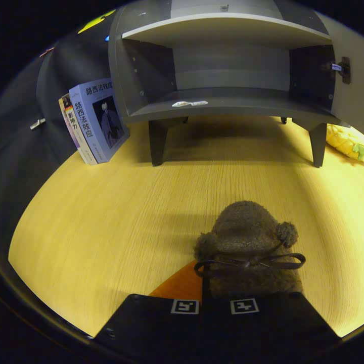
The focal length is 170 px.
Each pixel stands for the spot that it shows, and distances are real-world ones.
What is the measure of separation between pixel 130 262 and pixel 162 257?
47 mm

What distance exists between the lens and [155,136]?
326 millimetres

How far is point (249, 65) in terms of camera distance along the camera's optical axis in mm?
348

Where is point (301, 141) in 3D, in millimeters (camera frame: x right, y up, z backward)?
(295, 124, -331)

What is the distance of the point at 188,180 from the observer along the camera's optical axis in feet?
0.980

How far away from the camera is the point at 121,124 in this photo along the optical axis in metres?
0.484

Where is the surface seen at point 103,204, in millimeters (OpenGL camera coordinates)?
(-157, -48, -300)

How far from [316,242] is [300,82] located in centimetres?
42.9

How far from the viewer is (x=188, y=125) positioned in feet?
1.630

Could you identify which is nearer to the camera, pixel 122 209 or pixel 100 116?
pixel 122 209

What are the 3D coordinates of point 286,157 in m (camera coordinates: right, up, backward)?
(0.216, 0.064, -0.296)

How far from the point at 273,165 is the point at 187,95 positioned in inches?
10.22

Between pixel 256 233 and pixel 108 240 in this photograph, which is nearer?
pixel 256 233

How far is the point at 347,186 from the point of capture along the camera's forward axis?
19.5 centimetres

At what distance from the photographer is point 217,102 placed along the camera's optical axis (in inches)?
9.45

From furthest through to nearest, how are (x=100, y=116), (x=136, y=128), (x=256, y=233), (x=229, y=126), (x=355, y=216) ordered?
(x=136, y=128), (x=229, y=126), (x=100, y=116), (x=355, y=216), (x=256, y=233)

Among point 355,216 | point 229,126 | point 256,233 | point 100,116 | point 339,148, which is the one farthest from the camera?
point 229,126

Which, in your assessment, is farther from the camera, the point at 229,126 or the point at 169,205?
the point at 229,126

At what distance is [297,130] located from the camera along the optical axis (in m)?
0.377

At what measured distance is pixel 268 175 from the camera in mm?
267

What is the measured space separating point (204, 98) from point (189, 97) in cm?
5.3

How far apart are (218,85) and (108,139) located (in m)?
0.377

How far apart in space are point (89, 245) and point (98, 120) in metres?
0.340
